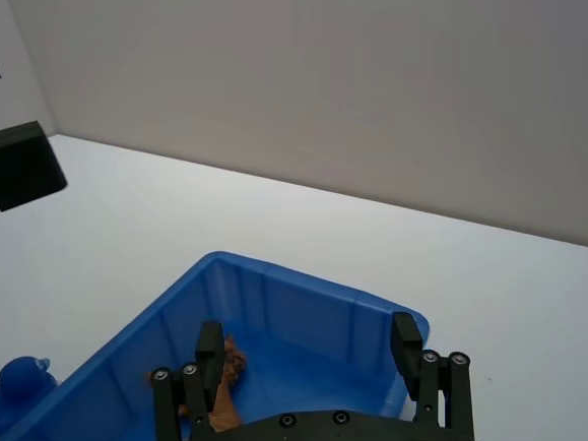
- Can you tell how far the blue doll at pixel column 12, row 393 is from the camera?
- Roughly 0.275 m.
- Does the box wall at pixel column 308, row 277 sit beyond the 0.2 m mark from the camera? (Y/N)
- Y
- How far away from the viewer does the spot at column 244, row 402 sit?
- The spot at column 244, row 402 sits about 0.291 m away.
- Which one is deeper in the image, the spot at column 184, row 209 or the spot at column 475, row 281?
- The farther one is the spot at column 184, row 209.
- distance camera the spot at column 332, row 389
- 0.297 m from the camera.
- In three-dimensional space, how far apart are the box wall at pixel column 308, row 277 and the blue doll at pixel column 12, row 393?
- Best guess: 0.222 m.
